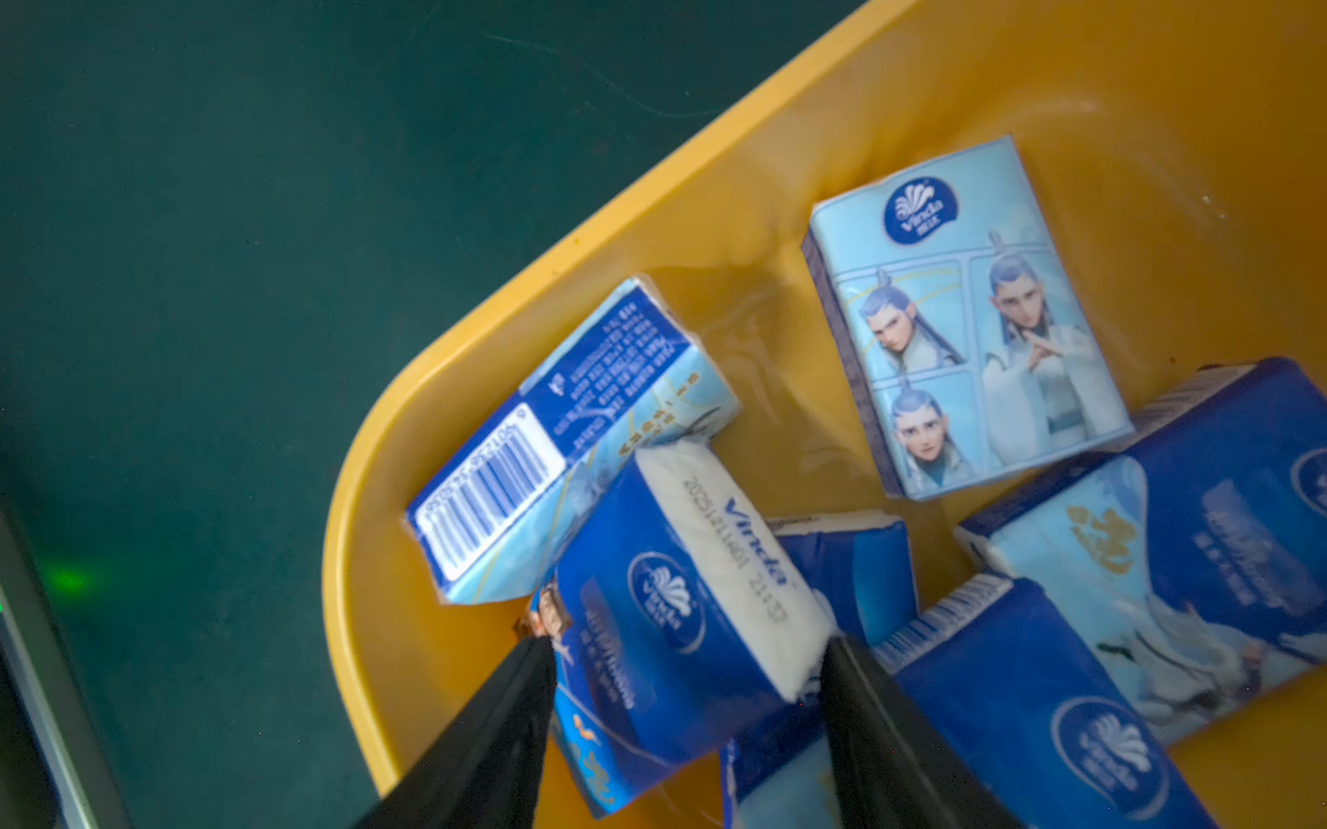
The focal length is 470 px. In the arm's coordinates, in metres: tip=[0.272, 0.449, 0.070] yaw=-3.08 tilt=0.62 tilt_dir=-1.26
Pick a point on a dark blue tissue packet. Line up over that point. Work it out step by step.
Dark blue tissue packet: at (667, 632)
Where the gripper would land: (672, 675)
Offset right in the picture ≈ 0.000 m
Offset up in the picture ≈ 0.009 m
Picture right, in the arm's axes = (cos(yaw), sin(yaw)) = (cos(-3.08), sin(-3.08)) = (-0.998, -0.062)
Picture up, in the arm's axes = (-sin(yaw), cos(yaw)) = (0.062, -0.998)
Move = offset right * picture right + offset up * picture up = 0.000 * (-0.998, -0.062) + 0.009 * (0.062, -0.998) = (0.001, -0.009) m
Goal = tip + move = (0.272, 0.449) + (0.001, -0.009) = (0.273, 0.440) m
Distance to move = sqrt(0.001^2 + (-0.009)^2) = 0.009 m
Lined up before the move (within 0.02 m)? 0.009 < 0.02, so yes
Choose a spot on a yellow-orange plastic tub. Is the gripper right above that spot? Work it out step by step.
Yellow-orange plastic tub: at (366, 611)
Where the gripper would land: (672, 675)
Offset right in the picture ≈ -0.064 m
Offset up in the picture ≈ 0.011 m
Picture right, in the arm's axes = (cos(yaw), sin(yaw)) = (cos(-3.08), sin(-3.08)) = (-0.998, -0.062)
Picture up, in the arm's axes = (-sin(yaw), cos(yaw)) = (0.062, -0.998)
Move = offset right * picture right + offset up * picture up = -0.064 * (-0.998, -0.062) + 0.011 * (0.062, -0.998) = (0.065, -0.007) m
Goal = tip + move = (0.272, 0.449) + (0.065, -0.007) = (0.337, 0.442) m
Distance to move = sqrt(0.065^2 + (-0.007)^2) = 0.065 m
Lined up (within 0.02 m)? 0.065 >= 0.02, so no
